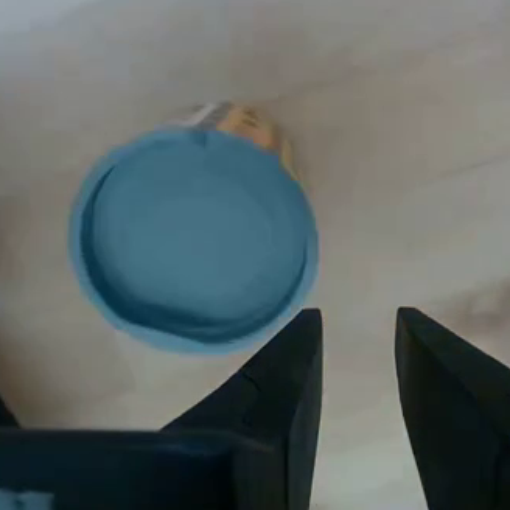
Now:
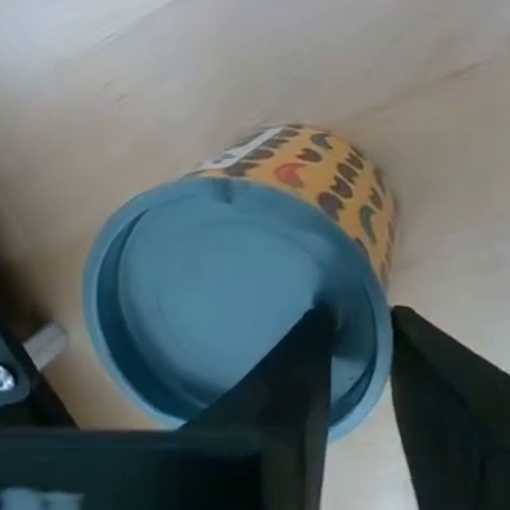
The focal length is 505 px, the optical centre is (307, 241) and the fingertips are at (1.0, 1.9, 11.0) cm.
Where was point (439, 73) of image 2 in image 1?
[333, 74]
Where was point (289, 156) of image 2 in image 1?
[237, 120]
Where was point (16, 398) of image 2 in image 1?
out of view
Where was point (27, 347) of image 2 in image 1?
out of view
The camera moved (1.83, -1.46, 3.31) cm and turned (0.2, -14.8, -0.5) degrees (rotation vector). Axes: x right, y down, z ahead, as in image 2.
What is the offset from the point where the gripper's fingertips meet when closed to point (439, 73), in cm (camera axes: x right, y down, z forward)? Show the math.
Same point in image 1: (333, 74)
Lens distortion: small
Without the rotation = (333, 74) rotated by (-0.2, 14.8, 0.5) degrees = (470, 69)
Disparity in x = 470 - 439 = 31 px
Pixels from centre = 470 - 307 = 163 px
Depth = (focal length * move right - pixels from centre * move ahead) / disparity = (505 * 1.83 - 163 * 3.31) / 31 = (924.15 - 539.53) / 31 = 384.62 / 31 = 12.4 cm
Right of the camera = (x - centre x) * depth / focal length = (439 - 307) * 12.4 / 505 = 3.2 cm
Down from the camera = (y - centre y) * depth / focal length = (73 - 241) * 12.4 / 505 = -4.1 cm
From the fingertips = (right, down, depth) - fingertips = (3.2, -4.1, 12.4) - (1.0, 1.9, 11.0) = (2.2, -6.0, 1.4) cm
Between the fingers? no
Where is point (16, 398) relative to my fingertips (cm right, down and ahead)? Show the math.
Same point in image 1: out of view, so can't triangulate
Depth: about 16.0 cm
Right of the camera = (x - centre x) * depth / focal length = (16 - 307) * 16.0 / 505 = -9.2 cm
Down from the camera = (y - centre y) * depth / focal length = (398 - 241) * 16.0 / 505 = 5.0 cm
From the fingertips = (right, down, depth) - fingertips = (-9.2, 5.0, 16.0) - (1.0, 1.9, 11.0) = (-10.2, 3.1, 5.0) cm
Between the fingers? no
